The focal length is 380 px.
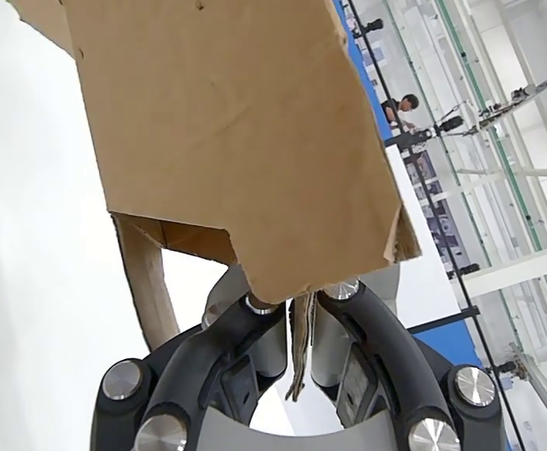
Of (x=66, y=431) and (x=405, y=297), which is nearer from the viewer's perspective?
(x=66, y=431)

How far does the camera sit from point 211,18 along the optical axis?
0.087 metres

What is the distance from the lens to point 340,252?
80 mm

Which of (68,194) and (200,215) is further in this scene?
(68,194)

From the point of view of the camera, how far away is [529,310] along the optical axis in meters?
4.487

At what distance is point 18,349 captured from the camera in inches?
10.07

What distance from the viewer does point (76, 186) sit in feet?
1.114

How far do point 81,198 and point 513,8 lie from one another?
5.351 m

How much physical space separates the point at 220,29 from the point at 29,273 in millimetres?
258

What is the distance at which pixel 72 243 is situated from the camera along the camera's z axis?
1.045 feet

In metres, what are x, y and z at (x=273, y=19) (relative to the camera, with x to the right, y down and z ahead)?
(-0.002, -0.044, 0.078)

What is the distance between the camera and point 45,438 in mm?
253

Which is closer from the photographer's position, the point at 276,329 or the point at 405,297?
the point at 276,329

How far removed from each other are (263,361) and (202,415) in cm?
2.4

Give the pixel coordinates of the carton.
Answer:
(210, 45)

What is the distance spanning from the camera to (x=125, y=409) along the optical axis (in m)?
0.077

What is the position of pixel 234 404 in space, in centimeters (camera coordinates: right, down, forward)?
(-0.9, 3.9, 8.9)

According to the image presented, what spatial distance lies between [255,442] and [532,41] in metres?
5.392
